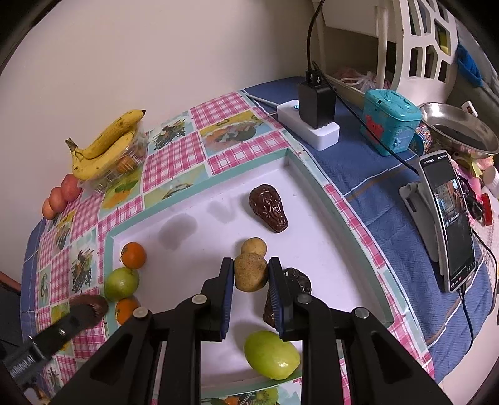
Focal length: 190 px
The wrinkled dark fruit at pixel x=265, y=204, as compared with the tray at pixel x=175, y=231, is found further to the right in the image.
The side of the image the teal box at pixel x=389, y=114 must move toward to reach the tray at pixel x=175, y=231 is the left.
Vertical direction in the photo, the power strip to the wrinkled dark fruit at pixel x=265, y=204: down.
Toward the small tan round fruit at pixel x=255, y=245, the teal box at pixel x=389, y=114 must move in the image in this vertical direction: down.
